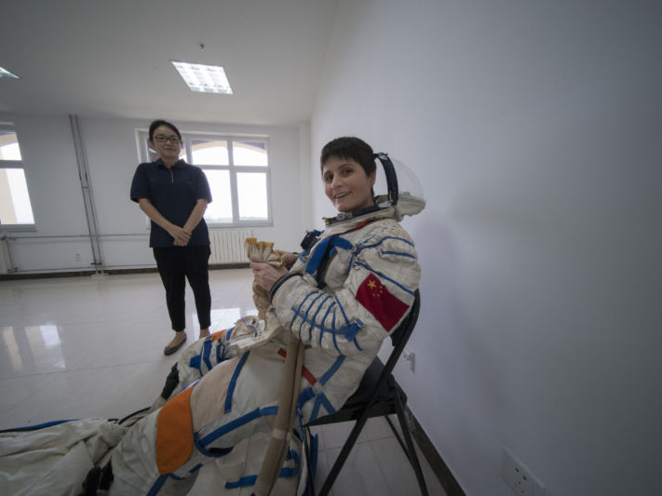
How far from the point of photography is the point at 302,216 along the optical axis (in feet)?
14.9

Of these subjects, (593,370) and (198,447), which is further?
(198,447)

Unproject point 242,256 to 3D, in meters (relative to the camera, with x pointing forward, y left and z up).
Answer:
(4.27, 1.72, -0.16)

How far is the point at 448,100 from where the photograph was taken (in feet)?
2.55

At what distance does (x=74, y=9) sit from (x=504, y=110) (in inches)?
136

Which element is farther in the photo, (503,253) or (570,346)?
(503,253)

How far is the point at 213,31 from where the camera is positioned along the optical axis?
216 cm

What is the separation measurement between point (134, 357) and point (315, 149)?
324 cm

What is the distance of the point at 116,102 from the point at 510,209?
5.11 meters

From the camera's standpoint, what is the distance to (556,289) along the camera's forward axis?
52 cm

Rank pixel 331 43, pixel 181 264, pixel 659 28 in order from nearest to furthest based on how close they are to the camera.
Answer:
pixel 659 28, pixel 181 264, pixel 331 43

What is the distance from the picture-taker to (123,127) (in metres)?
3.88

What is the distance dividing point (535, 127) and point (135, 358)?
2.55 meters

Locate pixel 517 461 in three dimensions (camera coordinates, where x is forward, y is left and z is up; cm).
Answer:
(61, -50, -57)

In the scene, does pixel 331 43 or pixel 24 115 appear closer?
pixel 331 43

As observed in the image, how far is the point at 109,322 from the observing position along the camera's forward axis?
2.28 metres

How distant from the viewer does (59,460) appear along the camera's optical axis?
0.75 m

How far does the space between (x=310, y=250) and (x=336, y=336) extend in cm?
33

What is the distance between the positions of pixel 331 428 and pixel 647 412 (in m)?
1.13

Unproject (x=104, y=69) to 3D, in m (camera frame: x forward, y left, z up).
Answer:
(2.63, 2.73, 2.16)

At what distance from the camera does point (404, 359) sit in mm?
1165

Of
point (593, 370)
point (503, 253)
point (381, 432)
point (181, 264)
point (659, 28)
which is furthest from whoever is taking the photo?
point (181, 264)

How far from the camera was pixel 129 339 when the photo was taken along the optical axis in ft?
6.42
